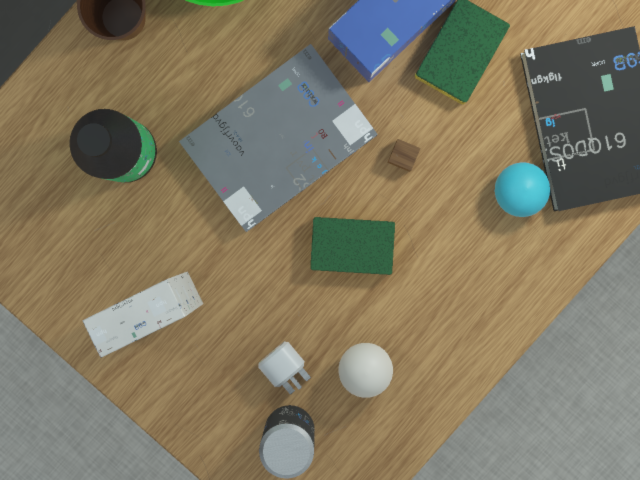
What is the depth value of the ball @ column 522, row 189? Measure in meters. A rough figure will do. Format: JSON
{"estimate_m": 1.3}

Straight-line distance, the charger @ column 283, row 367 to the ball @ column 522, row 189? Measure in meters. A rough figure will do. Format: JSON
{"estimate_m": 0.3}

